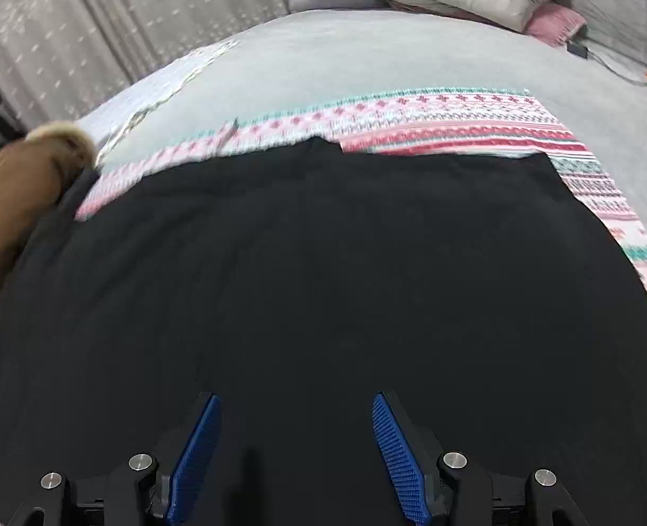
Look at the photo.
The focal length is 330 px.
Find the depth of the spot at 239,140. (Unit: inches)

Close to 15.5 inches.

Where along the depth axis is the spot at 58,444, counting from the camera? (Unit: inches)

The camera is 5.4 inches from the spot at 58,444.

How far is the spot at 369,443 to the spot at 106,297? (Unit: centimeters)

Close to 21.5 centimeters.

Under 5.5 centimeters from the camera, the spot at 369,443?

no

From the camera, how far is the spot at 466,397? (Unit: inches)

Depth: 5.2 inches.

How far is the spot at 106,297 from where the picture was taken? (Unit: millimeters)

Maybe 210 millimeters.

